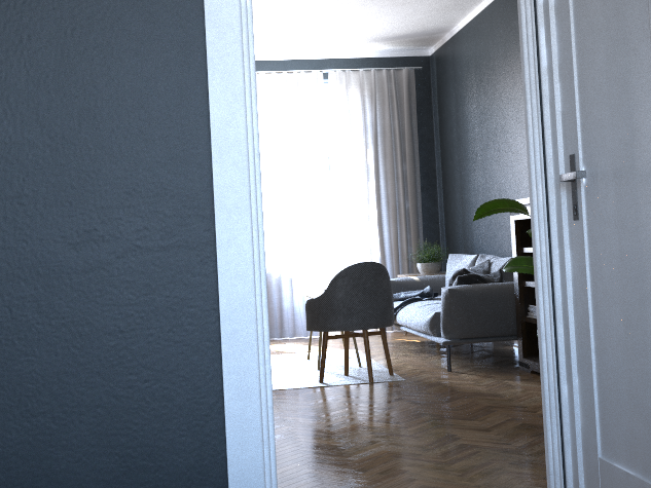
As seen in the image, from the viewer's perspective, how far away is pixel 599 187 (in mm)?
2734

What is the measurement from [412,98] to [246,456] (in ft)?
26.6

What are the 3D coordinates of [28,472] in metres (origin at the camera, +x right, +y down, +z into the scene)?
(-0.62, 0.47, 1.90)

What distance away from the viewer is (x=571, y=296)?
116 inches

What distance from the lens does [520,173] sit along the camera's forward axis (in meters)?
7.33

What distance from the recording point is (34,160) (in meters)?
1.91

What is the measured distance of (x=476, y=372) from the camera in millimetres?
6342

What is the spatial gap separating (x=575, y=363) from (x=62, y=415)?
67.4 inches

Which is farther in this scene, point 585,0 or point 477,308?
point 477,308

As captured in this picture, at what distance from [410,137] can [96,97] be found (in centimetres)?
789

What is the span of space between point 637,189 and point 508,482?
4.70ft

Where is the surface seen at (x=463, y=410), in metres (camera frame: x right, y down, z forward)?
(0.74, 0.90, 4.96)

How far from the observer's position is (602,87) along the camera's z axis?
267 centimetres

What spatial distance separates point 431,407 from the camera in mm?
5102

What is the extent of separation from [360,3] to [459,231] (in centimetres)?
261

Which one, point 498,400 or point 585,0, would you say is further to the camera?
point 498,400

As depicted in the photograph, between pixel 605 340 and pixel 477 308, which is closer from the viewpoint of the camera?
pixel 605 340

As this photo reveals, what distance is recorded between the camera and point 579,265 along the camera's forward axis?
2888 millimetres

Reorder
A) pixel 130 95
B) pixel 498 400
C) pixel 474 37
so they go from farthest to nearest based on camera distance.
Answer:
pixel 474 37, pixel 498 400, pixel 130 95

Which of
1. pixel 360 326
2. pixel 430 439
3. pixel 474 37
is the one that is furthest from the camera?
pixel 474 37

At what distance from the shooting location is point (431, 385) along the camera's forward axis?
5861 millimetres

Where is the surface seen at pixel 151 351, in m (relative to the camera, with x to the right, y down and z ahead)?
(-0.37, 0.23, 1.94)

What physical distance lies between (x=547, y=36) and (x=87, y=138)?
1692 mm
